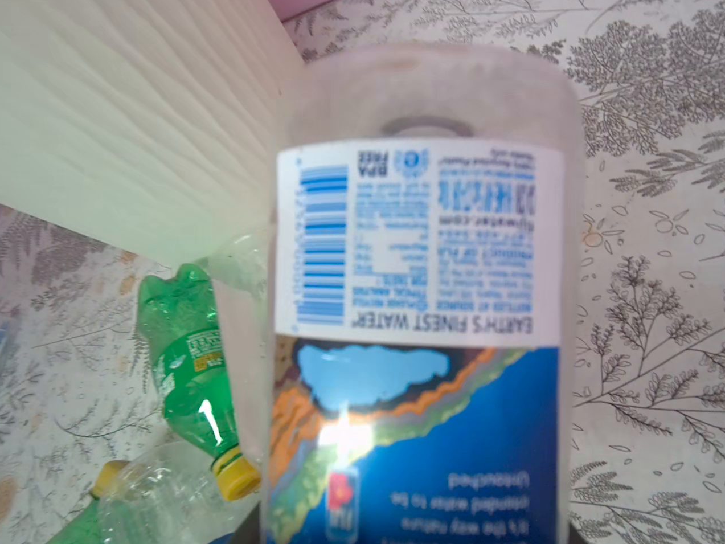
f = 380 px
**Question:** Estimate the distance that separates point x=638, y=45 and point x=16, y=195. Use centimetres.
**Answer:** Estimated: 40 cm.

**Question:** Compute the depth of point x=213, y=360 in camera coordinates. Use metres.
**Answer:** Close to 0.26 m.

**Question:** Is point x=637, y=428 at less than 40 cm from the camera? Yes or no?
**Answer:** yes

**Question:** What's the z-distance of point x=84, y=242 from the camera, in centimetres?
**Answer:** Somewhere near 49 cm.

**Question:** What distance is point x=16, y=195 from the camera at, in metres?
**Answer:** Roughly 0.25 m from the viewpoint.

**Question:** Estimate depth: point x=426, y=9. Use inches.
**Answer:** I'd estimate 14 in.

